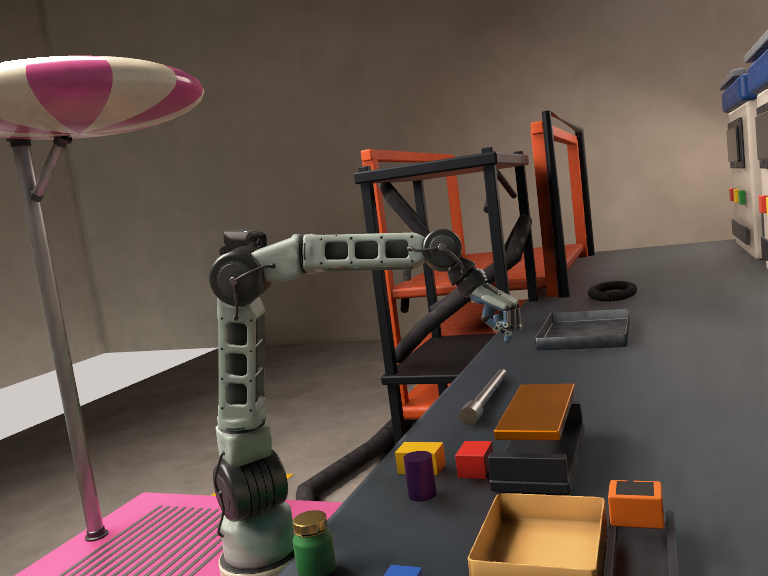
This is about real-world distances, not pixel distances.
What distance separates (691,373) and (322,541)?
1243 millimetres

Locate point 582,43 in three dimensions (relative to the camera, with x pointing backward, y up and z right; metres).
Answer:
(-5.800, 2.108, 1.712)

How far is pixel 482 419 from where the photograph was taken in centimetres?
170.4

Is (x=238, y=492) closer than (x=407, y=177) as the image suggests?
Yes

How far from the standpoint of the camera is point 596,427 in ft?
5.08

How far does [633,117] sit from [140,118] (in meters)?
5.10

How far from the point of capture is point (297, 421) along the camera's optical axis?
4582mm

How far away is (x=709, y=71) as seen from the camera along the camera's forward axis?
18.016ft

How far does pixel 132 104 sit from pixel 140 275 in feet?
22.65

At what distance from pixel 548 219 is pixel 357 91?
3.82 metres

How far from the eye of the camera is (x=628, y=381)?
1.85 meters

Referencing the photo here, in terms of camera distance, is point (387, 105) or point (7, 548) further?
point (387, 105)

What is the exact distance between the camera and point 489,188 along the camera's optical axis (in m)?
2.60

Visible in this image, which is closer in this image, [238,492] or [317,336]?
[238,492]

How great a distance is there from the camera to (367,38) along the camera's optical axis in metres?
6.48

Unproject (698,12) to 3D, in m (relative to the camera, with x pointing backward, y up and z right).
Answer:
(-5.451, 2.233, 2.549)

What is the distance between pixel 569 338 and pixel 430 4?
482.5cm

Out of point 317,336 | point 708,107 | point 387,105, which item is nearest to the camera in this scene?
point 708,107

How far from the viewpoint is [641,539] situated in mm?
1024

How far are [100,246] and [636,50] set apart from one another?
6226mm

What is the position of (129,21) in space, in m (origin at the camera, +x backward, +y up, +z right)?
(-7.415, 2.938, -2.806)

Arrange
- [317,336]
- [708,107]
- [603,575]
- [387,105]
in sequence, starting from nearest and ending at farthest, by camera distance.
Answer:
[603,575] < [708,107] < [387,105] < [317,336]

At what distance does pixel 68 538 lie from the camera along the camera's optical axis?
3231mm
